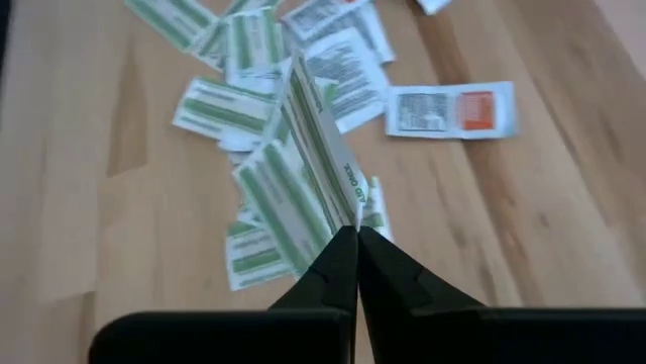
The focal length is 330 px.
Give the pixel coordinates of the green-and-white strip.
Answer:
[347,206]

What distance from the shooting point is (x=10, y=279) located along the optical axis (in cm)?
20.6

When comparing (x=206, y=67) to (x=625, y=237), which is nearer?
(x=625, y=237)

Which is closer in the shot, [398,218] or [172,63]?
[398,218]

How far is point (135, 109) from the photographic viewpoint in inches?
8.75

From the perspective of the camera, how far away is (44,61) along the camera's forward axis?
0.261 m

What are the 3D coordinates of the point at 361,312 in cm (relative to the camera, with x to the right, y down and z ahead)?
(1.5, 6.1, 15.1)

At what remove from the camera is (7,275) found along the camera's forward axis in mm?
207

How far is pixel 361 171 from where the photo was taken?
0.173m

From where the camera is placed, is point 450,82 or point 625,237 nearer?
point 625,237

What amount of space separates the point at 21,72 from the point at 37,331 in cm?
20.7

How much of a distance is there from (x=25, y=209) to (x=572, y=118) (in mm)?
334

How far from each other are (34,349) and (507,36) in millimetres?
320

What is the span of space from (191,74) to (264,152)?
0.087m

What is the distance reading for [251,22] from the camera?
8.57 inches

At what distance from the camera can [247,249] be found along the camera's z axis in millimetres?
174

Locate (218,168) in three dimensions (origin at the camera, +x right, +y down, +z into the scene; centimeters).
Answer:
(-6.5, -0.8, 19.3)

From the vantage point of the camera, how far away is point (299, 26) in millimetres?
206
